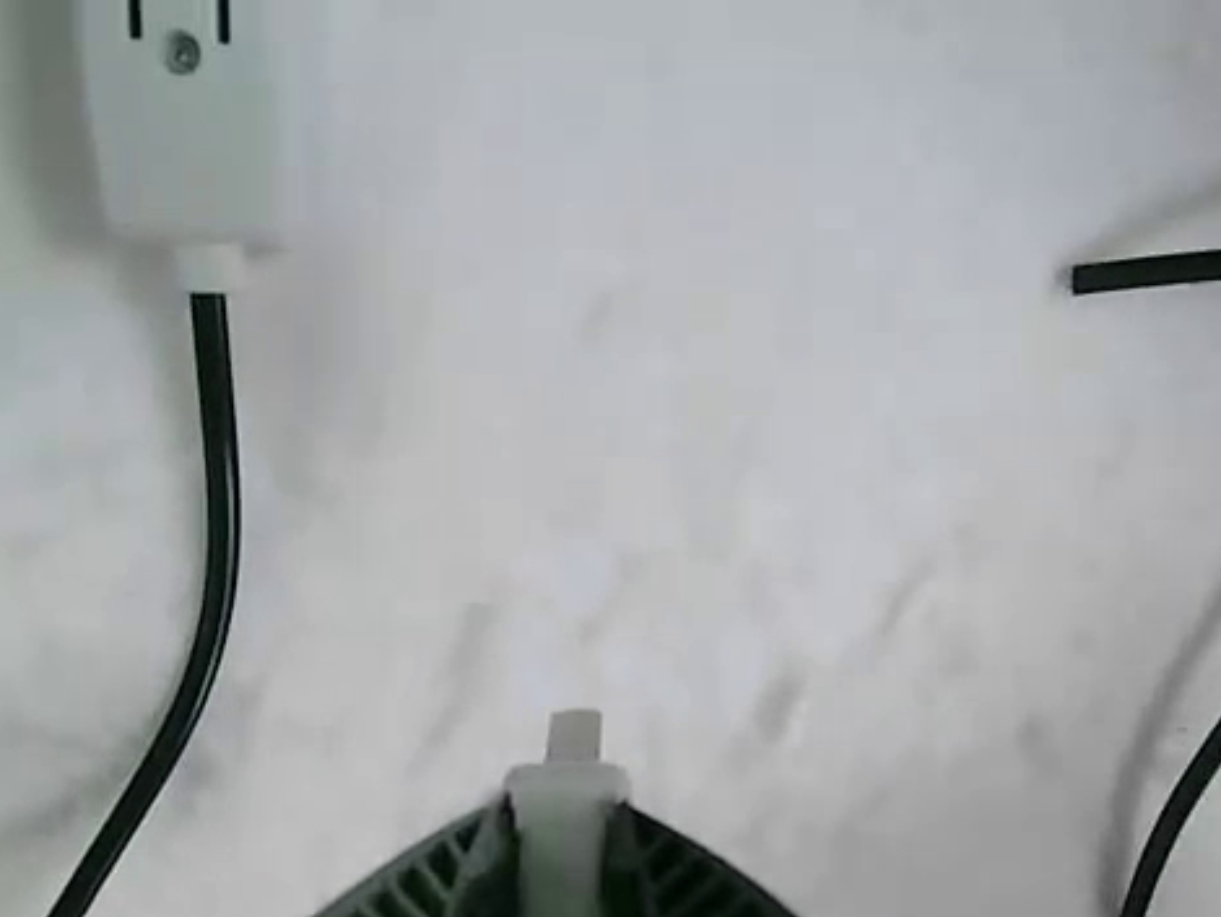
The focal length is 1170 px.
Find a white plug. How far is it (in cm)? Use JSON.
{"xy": [198, 105], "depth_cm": 15.2}
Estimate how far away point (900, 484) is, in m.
0.191
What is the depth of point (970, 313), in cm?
18.4
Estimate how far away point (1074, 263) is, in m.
0.182
